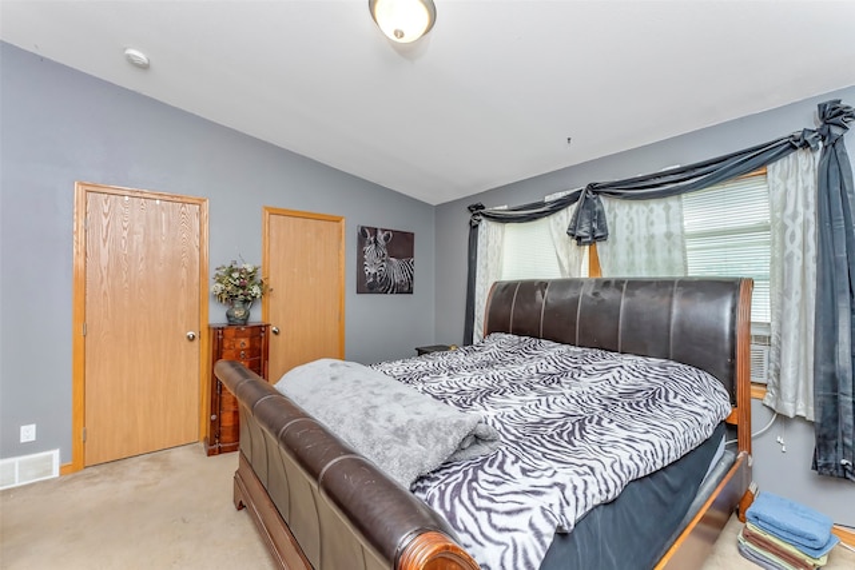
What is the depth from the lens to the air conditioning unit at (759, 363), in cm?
224.2
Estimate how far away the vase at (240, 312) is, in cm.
309.8
